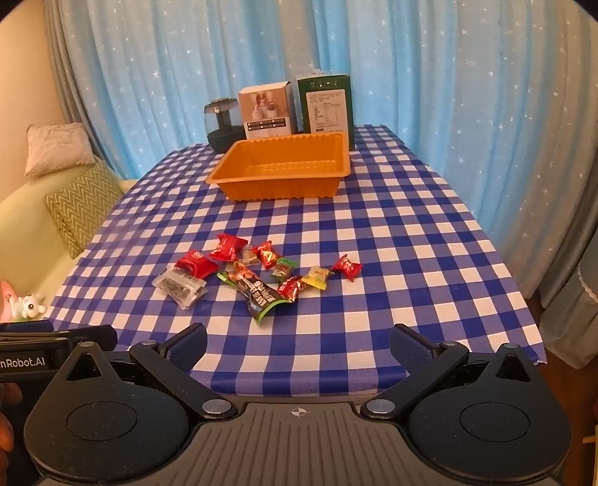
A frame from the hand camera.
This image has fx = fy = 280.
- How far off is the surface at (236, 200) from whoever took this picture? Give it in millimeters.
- 548 mm
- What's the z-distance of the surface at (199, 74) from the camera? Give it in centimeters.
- 91.5 cm
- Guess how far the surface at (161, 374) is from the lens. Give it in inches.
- 2.6 in
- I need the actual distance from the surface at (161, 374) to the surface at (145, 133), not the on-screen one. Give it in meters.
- 1.526 m
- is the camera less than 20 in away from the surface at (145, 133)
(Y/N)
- N
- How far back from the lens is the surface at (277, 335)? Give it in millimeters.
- 310 mm
